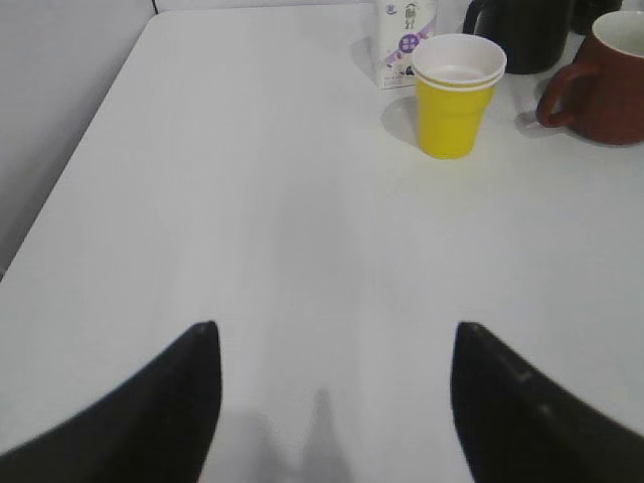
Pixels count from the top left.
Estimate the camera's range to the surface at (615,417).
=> ~27.7 cm
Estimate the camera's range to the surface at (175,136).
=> ~47.7 cm
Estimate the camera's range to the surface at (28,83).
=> ~45.2 cm
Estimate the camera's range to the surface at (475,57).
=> ~41.2 cm
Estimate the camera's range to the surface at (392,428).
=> ~28.1 cm
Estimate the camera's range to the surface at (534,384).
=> ~8.6 cm
